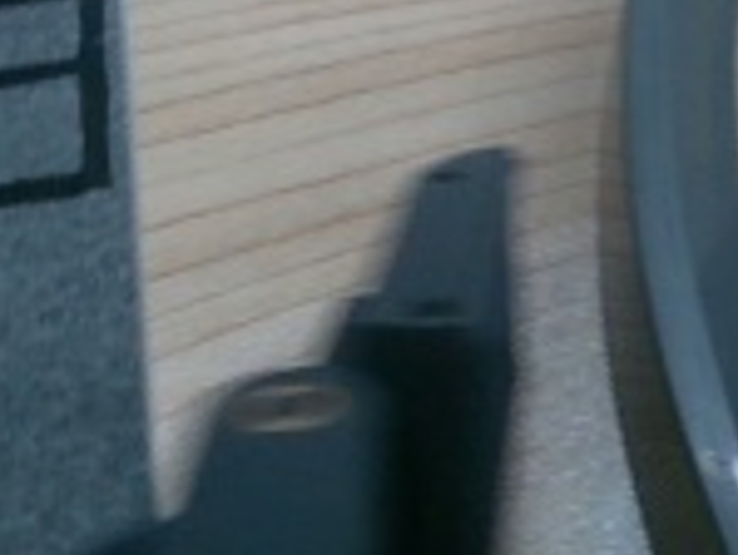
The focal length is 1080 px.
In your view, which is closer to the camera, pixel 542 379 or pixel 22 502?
pixel 542 379

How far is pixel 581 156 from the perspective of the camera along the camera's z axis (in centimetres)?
11.9

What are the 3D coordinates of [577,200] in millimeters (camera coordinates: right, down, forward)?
(23, -8, 117)

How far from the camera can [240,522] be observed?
65 mm

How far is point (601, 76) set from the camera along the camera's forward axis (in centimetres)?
12.3

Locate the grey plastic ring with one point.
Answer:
(685, 279)

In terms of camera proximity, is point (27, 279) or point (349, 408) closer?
point (349, 408)

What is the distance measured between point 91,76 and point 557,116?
0.87 metres

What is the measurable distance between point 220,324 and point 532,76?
1.76 inches

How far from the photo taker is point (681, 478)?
0.260 feet

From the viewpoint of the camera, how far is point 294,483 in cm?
6.7

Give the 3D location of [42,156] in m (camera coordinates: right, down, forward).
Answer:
(-0.248, -0.096, 0.920)

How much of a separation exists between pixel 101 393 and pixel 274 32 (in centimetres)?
72.2

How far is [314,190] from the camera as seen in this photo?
0.12 meters

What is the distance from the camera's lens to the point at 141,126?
12.9 cm

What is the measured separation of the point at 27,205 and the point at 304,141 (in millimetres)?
817

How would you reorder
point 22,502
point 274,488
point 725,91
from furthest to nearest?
1. point 22,502
2. point 725,91
3. point 274,488

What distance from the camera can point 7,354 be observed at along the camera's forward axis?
850mm
